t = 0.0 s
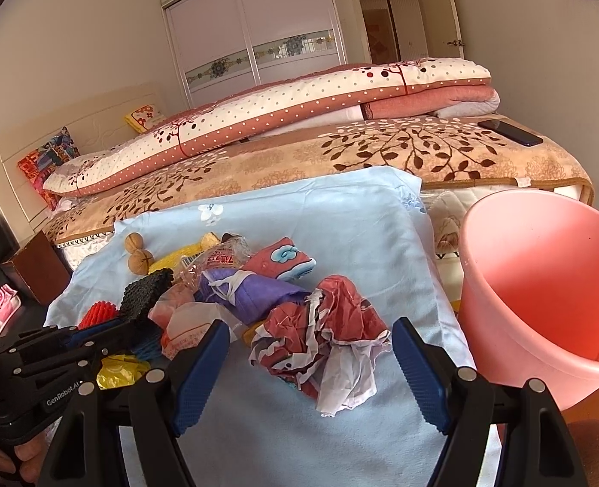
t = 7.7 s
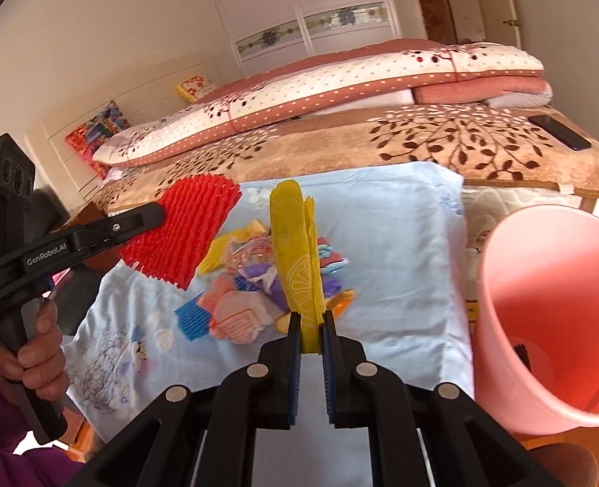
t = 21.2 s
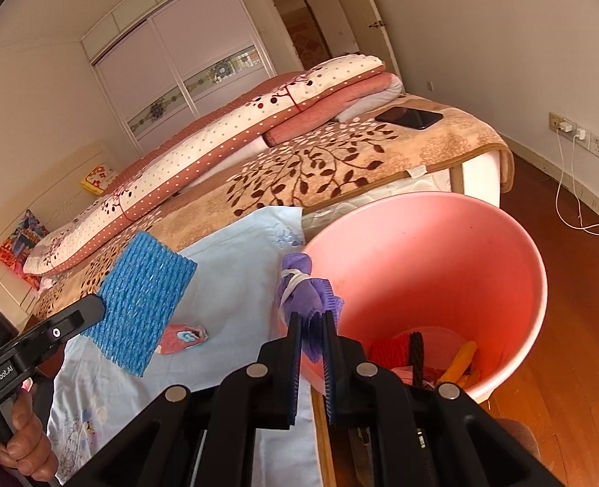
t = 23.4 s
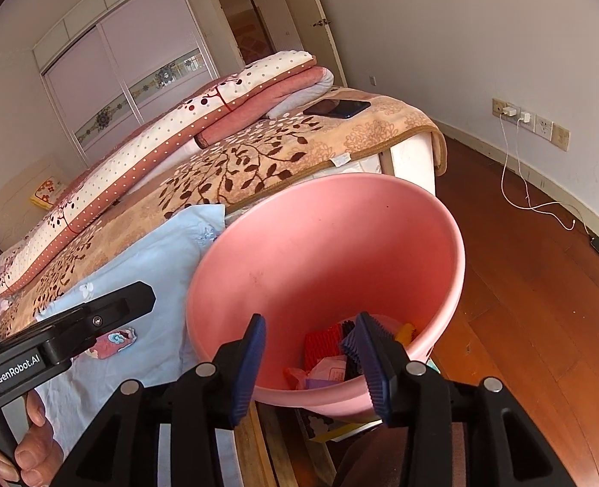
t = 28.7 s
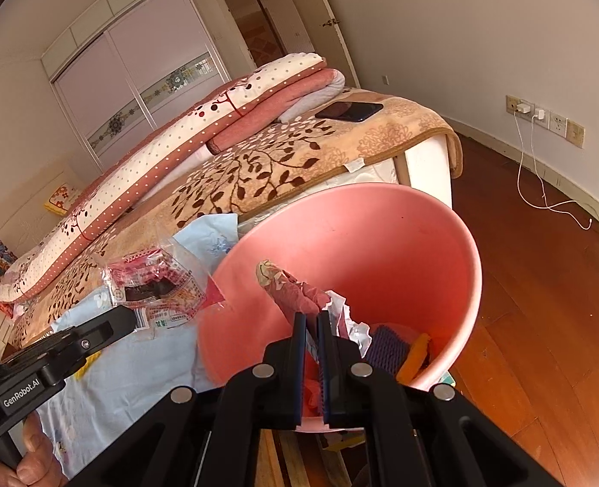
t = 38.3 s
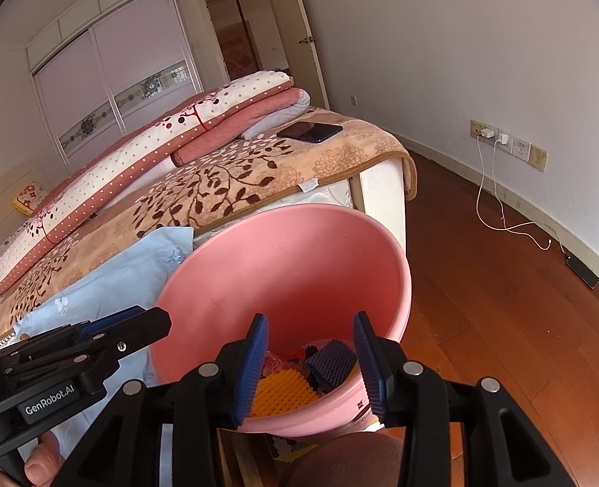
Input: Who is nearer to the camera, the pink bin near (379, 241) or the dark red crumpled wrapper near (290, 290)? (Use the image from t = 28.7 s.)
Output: the dark red crumpled wrapper
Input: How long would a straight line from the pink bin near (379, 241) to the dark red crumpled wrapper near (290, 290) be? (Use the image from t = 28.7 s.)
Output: 15.9 cm
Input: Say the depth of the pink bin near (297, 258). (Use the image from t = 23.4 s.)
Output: 32.2 cm
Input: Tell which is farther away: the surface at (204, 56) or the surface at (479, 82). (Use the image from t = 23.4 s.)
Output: the surface at (204, 56)
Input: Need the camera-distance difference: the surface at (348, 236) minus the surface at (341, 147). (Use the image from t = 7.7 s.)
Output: -16.5 cm
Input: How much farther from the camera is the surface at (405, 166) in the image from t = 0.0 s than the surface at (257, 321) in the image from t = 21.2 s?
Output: 13.1 cm
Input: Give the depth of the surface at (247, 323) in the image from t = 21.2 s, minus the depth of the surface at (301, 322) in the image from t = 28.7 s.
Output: 15.8 cm
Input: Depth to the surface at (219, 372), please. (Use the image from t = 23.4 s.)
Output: 7.7 cm
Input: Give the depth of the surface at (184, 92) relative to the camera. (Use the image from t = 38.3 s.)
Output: 206.0 cm
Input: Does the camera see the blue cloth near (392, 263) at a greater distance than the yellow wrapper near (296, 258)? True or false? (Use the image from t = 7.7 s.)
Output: true
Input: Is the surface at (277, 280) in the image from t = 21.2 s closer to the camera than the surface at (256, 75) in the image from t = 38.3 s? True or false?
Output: true
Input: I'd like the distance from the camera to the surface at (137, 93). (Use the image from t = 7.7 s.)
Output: 136.8 cm
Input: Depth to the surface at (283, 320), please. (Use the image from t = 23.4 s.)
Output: 32.5 cm
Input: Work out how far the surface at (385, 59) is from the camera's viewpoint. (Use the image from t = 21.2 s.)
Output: 203.9 cm
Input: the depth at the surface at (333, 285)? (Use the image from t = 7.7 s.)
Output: 22.0 cm
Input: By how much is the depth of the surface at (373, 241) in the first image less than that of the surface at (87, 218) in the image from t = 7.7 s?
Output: 50.3 cm
